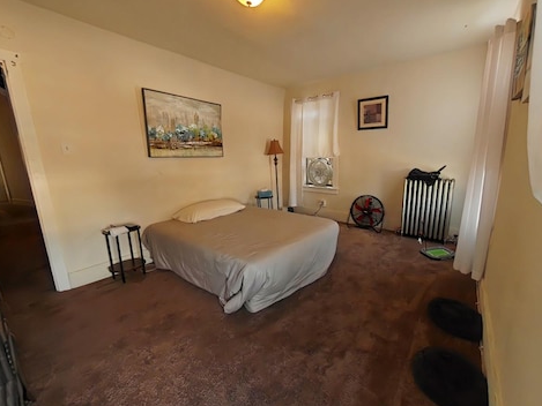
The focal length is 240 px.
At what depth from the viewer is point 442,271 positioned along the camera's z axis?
2.29 metres

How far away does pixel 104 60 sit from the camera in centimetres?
264

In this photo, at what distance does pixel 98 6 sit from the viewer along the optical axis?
2.22 metres

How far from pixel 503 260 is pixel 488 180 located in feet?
2.91

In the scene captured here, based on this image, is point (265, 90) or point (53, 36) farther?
point (265, 90)

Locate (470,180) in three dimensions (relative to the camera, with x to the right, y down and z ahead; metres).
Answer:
(1.93, -0.22, 2.07)

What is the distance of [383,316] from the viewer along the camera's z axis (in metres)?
1.77

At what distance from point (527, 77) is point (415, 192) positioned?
6.85 ft

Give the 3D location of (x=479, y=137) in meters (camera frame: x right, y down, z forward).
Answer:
(1.93, -0.61, 1.98)

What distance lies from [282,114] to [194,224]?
2687mm

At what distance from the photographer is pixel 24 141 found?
2372mm

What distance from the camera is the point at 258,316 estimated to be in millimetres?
1942

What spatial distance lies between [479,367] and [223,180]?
11.1 feet

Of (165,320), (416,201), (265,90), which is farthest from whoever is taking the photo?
(265,90)

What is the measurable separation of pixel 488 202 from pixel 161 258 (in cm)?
323

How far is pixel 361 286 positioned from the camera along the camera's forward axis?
2186 mm

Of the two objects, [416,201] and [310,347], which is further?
[416,201]

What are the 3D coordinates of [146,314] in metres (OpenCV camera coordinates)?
(-0.94, 0.87, 2.11)

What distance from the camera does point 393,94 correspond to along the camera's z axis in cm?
320

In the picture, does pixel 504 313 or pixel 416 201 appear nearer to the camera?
pixel 504 313

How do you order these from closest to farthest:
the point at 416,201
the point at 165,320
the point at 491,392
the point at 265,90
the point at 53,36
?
1. the point at 491,392
2. the point at 165,320
3. the point at 53,36
4. the point at 416,201
5. the point at 265,90

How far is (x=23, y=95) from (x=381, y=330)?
3375 mm

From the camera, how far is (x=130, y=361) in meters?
1.66
